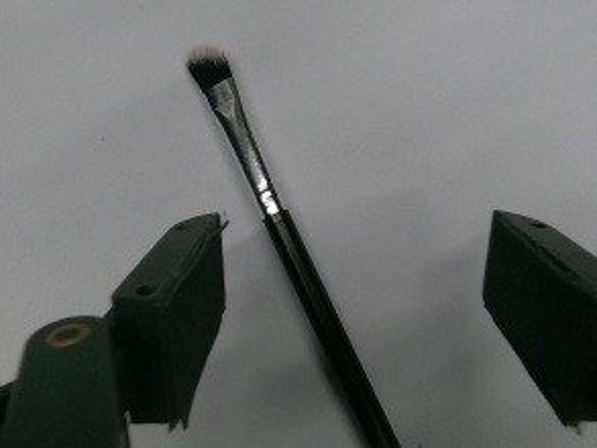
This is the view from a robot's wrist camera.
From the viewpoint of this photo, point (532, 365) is 81 mm away.
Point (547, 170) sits 122 mm from the camera.
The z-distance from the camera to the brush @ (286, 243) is 125 mm.
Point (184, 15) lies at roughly 134 mm from the camera.
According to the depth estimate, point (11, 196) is 132 mm from the camera.
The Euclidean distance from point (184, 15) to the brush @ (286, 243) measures 76 mm.
